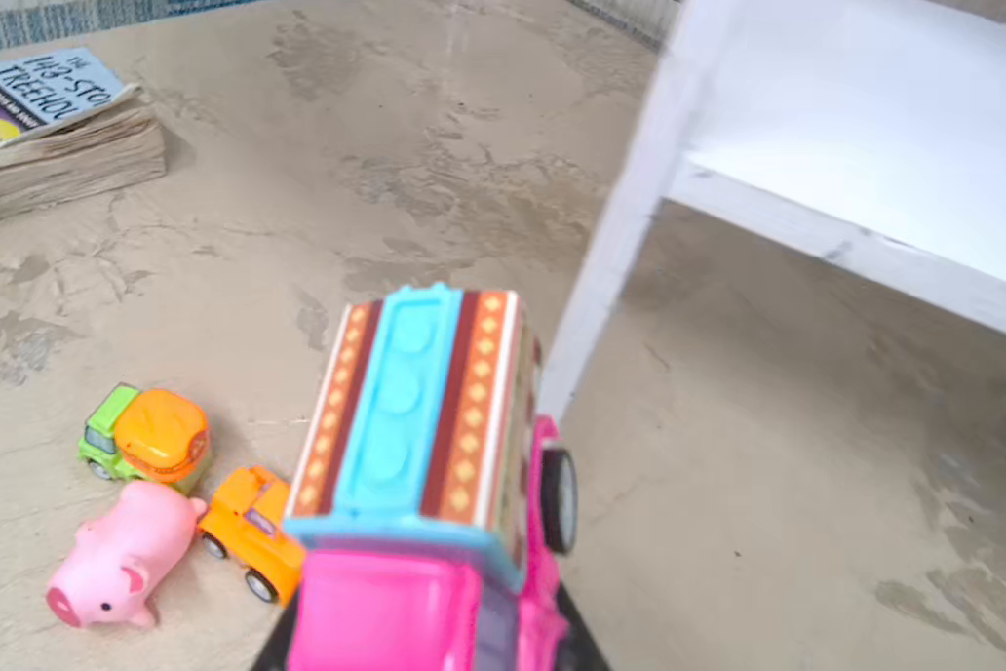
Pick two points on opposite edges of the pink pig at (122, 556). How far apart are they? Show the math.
True size: about 3.0 cm
Opposite edges: (76, 536), (164, 575)
Size in the image = sqrt((164 - 76)^2 + (575 - 536)^2) = 96 px
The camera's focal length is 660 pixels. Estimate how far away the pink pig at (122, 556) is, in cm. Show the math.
Depth = focal length * true size / size in the image = 660 * 3.0 / 96 = 20.6 cm
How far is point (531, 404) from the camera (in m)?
0.079
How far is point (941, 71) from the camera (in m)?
0.226
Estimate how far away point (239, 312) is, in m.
0.323
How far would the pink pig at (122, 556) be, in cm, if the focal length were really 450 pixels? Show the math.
Depth = focal length * true size / size in the image = 450 * 3.0 / 96 = 14.1 cm
